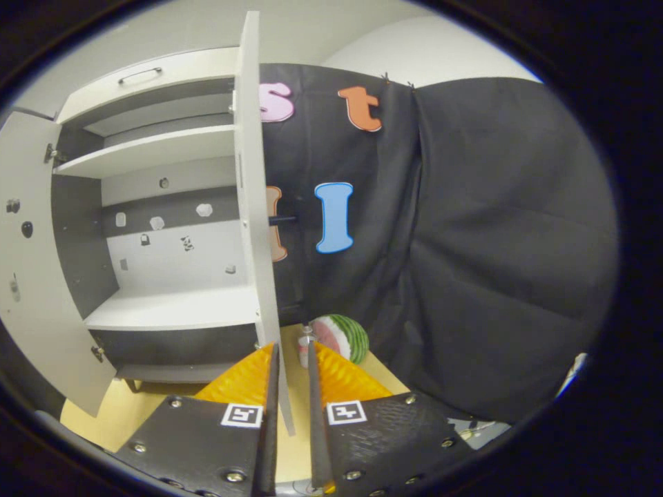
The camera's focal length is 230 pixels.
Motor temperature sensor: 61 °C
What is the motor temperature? The motor temperature is 61 °C.
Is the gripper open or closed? The gripper is open.
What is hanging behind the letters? A black cloth.
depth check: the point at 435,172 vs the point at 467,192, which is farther point at 435,172
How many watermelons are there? There is one watermelon.
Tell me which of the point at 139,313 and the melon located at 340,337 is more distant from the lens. melon located at 340,337
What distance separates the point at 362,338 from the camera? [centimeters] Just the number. 51.6
